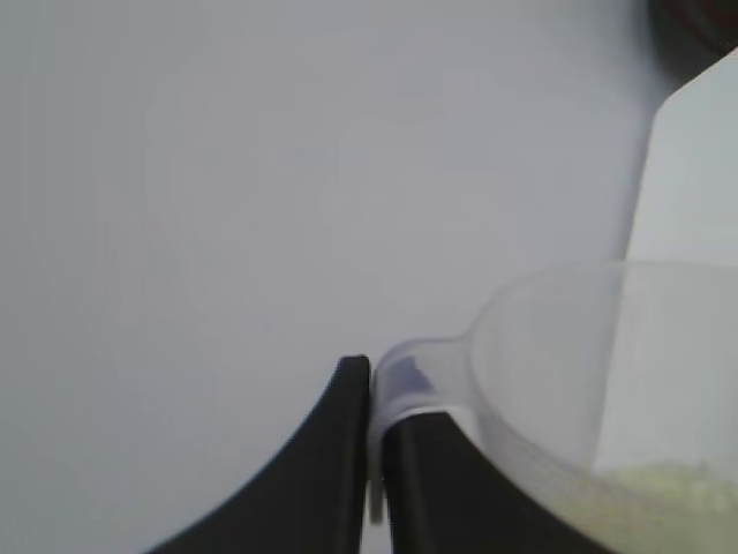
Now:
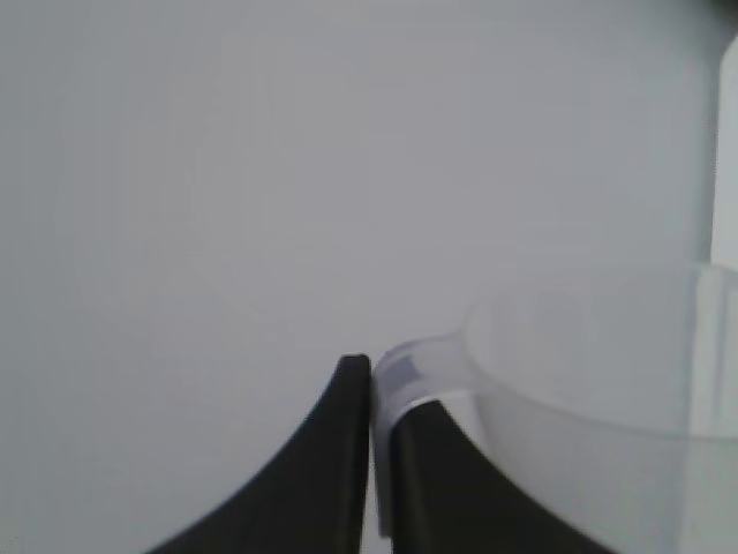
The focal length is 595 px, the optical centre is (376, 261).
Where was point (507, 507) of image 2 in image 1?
on the gripper
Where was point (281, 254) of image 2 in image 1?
[237, 225]
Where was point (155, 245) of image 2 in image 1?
[109, 202]
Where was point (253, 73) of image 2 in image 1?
[223, 49]
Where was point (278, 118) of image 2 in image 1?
[245, 95]
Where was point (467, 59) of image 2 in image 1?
[425, 66]
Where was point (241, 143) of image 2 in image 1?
[206, 114]
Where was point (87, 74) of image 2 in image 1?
[55, 26]
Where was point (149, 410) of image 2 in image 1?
[88, 366]
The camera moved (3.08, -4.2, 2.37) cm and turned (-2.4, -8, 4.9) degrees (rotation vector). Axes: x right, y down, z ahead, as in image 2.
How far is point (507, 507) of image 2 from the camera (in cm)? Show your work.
Same point in image 1: it moves with the camera, so can't triangulate
Estimated depth ≈ 7.1 cm
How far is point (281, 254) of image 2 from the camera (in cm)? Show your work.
Same point in image 1: (237, 225)
Lens distortion: small
Corrected for the turn = (237, 225) rotated by (2.4, 8, -4.9) degrees = (318, 209)
Parallax in y = 209 - 254 = -45 px
Pixels from centre = 209 - 261 = -52 px
Depth = (focal length * move down - pixels from centre * move ahead) / parallax = (595 * (-4.2) - (-52) * 2.37) / (-45) = (-2499 - (-123.24)) / (-45) = -2375.76 / (-45) = 52.8 cm
